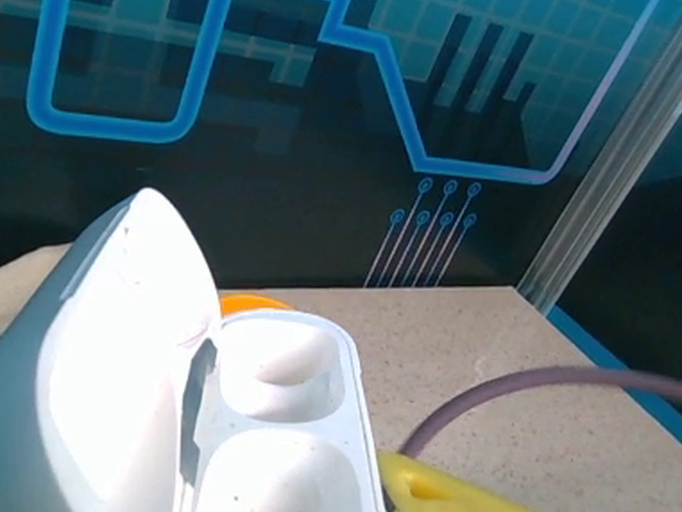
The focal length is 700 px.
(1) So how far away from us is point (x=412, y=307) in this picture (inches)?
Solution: 30.4 in
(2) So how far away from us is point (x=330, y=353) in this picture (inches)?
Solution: 3.6 in
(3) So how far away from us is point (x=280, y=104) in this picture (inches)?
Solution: 22.8 in
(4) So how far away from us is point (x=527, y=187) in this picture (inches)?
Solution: 32.6 in
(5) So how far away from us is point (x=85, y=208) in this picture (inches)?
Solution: 21.1 in
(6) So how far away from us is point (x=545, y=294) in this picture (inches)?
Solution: 36.5 in
